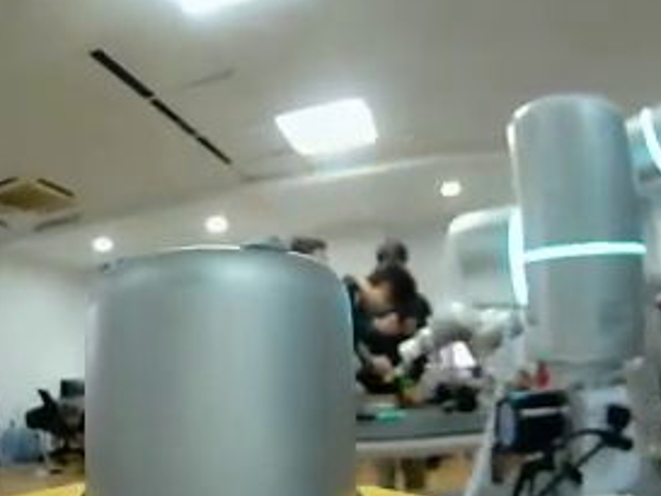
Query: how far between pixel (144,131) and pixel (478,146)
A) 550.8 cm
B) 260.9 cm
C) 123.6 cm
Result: B) 260.9 cm
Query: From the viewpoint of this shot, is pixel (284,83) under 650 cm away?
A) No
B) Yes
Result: B) Yes
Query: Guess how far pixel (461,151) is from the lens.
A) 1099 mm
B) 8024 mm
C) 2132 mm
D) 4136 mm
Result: D) 4136 mm
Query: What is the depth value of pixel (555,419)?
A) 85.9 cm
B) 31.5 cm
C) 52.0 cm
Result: B) 31.5 cm
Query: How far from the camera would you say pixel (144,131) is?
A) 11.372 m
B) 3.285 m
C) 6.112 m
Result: B) 3.285 m
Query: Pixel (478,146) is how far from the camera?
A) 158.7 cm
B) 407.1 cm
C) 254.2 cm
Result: B) 407.1 cm
